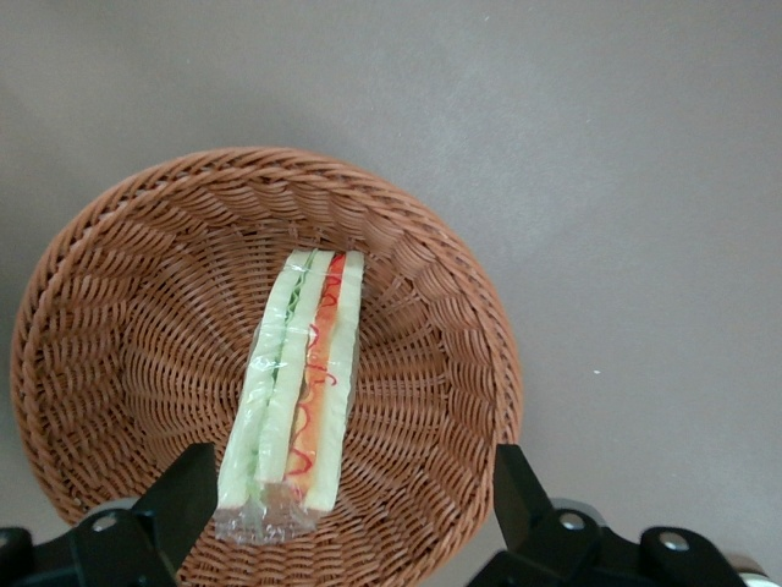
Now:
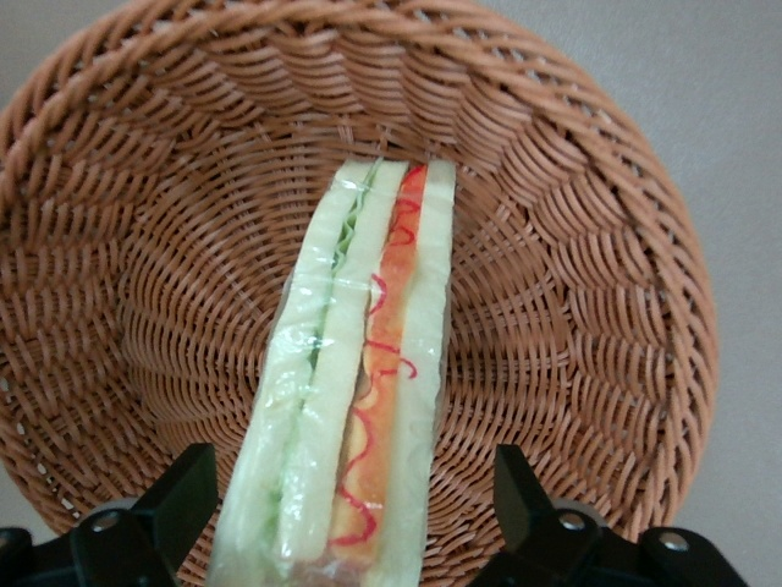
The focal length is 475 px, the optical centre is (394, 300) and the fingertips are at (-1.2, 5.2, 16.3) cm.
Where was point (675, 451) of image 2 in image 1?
[503, 433]
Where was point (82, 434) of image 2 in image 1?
[90, 447]
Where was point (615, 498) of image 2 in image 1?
[473, 469]
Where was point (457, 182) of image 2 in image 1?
[366, 264]
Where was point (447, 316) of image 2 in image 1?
[357, 348]
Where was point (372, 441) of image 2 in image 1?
[309, 420]
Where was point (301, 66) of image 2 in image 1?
[265, 196]
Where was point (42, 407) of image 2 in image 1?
[63, 425]
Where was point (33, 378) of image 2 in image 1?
[59, 403]
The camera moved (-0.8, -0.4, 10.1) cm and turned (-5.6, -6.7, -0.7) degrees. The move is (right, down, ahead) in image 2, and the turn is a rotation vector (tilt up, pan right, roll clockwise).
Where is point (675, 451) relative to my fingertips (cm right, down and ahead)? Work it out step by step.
Match in image 1: (503, 433)
Lens distortion: small
Without the rotation = (503, 433) rotated by (5.6, 6.7, 0.7) degrees = (559, 389)
Disparity in x = 559 - 675 = -116 px
Pixels from centre = 559 - 394 = 165 px
Depth = (focal length * move right - pixels from centre * move ahead) / disparity = (475 * (-0.8) - 165 * 10.1) / (-116) = (-380 - 1666.5) / (-116) = -2046.5 / (-116) = 17.6 cm
Right of the camera = (x - centre x) * depth / focal length = (675 - 394) * 17.6 / 475 = 10.4 cm
Down from the camera = (y - centre y) * depth / focal length = (451 - 300) * 17.6 / 475 = 5.6 cm
From the fingertips = (right, down, depth) - fingertips = (10.4, 5.6, 17.6) - (-1.2, 5.2, 16.3) = (11.6, 0.4, 1.3) cm
Is that point where the fingertips would close? no
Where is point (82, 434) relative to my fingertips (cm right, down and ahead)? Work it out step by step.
Match in image 1: (90, 447)
Lens distortion: small
Without the rotation = (90, 447) rotated by (5.6, 6.7, 0.7) degrees = (168, 387)
Disparity in x = 168 - 82 = 86 px
Pixels from centre = 168 - 394 = -226 px
Depth = (focal length * move right - pixels from centre * move ahead) / disparity = (475 * (-0.8) - (-226) * 10.1) / 86 = (-380 - (-2282.6)) / 86 = 1902.6 / 86 = 22.1 cm
Right of the camera = (x - centre x) * depth / focal length = (82 - 394) * 22.1 / 475 = -14.5 cm
Down from the camera = (y - centre y) * depth / focal length = (434 - 300) * 22.1 / 475 = 6.2 cm
From the fingertips = (right, down, depth) - fingertips = (-14.5, 6.2, 22.1) - (-1.2, 5.2, 16.3) = (-13.3, 1.0, 5.8) cm
Is that point where the fingertips would close? no
